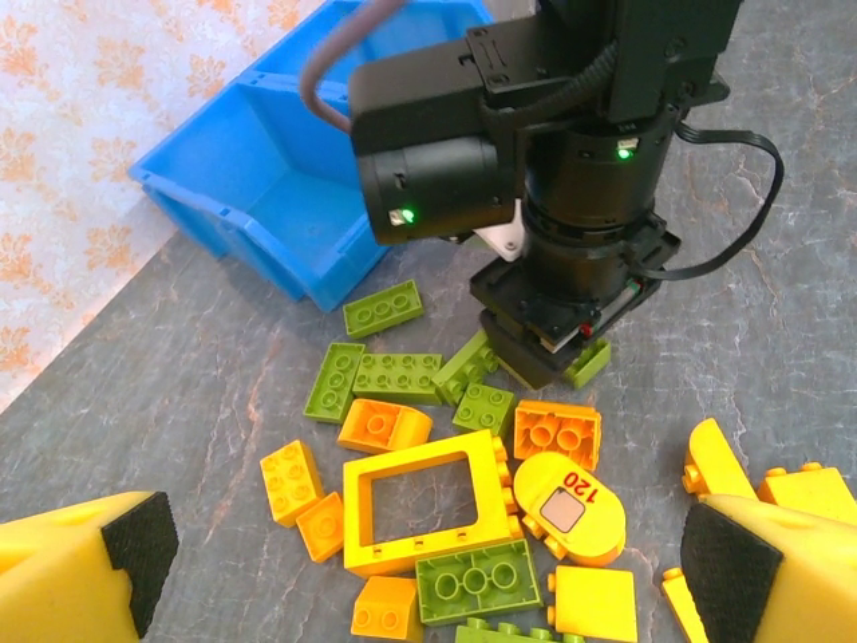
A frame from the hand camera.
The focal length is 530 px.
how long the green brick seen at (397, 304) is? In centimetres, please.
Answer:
approximately 6.4 cm
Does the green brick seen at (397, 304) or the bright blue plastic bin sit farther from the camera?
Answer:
the bright blue plastic bin
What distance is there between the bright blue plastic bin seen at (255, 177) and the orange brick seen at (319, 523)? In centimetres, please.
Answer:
approximately 39.8 cm
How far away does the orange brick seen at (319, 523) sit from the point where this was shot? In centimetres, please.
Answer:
approximately 33.6 cm
